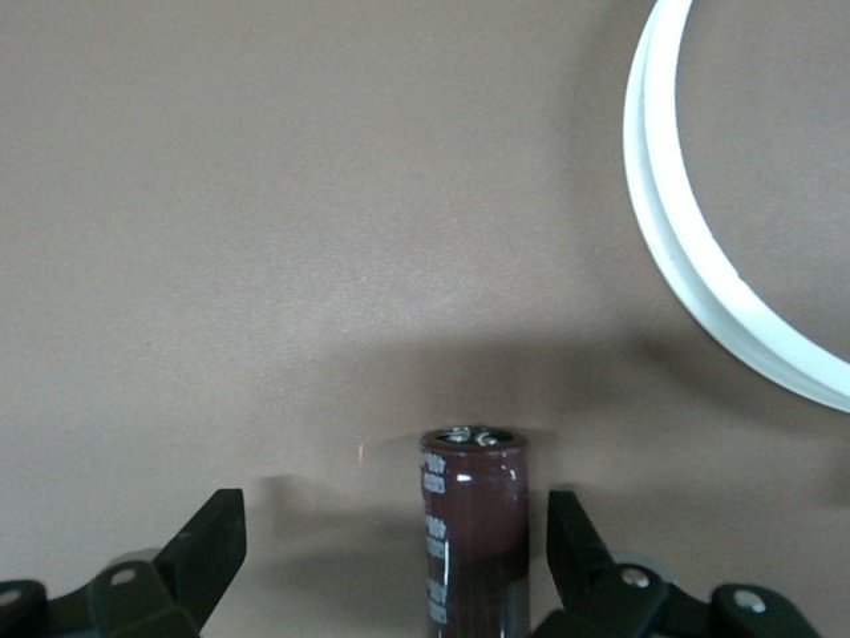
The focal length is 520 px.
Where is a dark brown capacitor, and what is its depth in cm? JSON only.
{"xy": [474, 532], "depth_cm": 12.9}
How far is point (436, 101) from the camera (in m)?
0.158
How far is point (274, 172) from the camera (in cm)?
16.3
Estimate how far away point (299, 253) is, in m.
0.162
